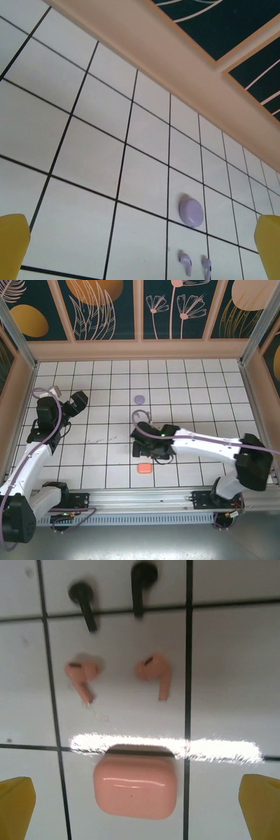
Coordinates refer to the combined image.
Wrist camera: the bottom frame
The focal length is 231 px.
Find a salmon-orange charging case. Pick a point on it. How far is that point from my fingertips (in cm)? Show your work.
Where the fingertips would meet: pixel (136, 787), depth ≈ 9.3 cm
Salmon-orange charging case: pixel (134, 786), depth ≈ 15.7 cm
Ahead = object depth − fingertip depth = 15.7 − 9.3 = 6.4 cm
Right of the fingertips ≈ 0.0 cm
Down from the fingertips ≈ 2.3 cm
Distance = √(ahead² + right² + down²) = √(6.4² + 0.0² + 2.3²) = 6.8 cm
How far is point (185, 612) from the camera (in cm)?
14.4
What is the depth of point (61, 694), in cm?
17.3
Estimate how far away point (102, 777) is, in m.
0.161
